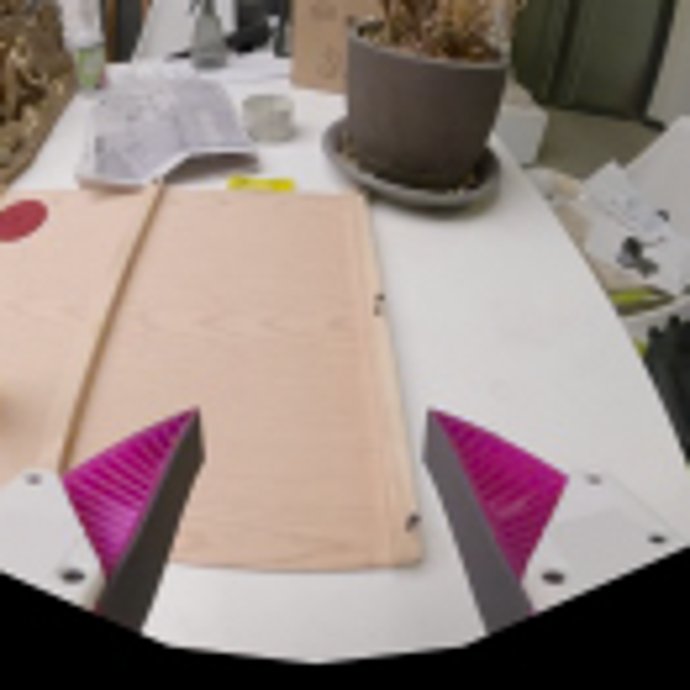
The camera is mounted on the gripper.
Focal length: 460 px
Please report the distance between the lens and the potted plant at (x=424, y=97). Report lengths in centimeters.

47.7cm

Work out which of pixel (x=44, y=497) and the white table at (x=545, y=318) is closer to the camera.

pixel (x=44, y=497)

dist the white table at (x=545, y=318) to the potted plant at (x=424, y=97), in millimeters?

293mm

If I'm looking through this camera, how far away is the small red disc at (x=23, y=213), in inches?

19.7in

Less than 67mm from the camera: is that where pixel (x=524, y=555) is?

no

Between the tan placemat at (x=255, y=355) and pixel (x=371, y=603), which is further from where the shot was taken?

the tan placemat at (x=255, y=355)

